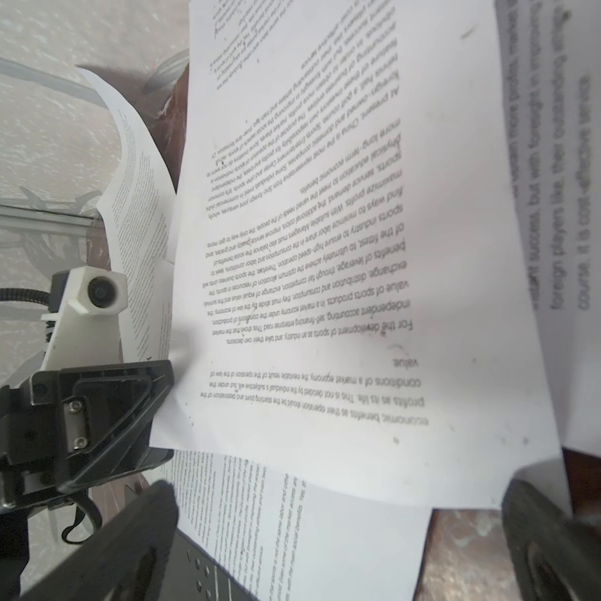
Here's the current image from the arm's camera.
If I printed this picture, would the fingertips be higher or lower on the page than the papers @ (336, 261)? The fingertips are lower in the picture.
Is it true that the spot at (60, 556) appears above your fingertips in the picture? No.
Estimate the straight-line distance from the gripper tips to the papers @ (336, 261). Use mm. Around 84 millimeters, I'd say.
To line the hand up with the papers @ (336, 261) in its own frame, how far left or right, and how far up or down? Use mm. Move 2 millimeters right and 38 millimeters up.
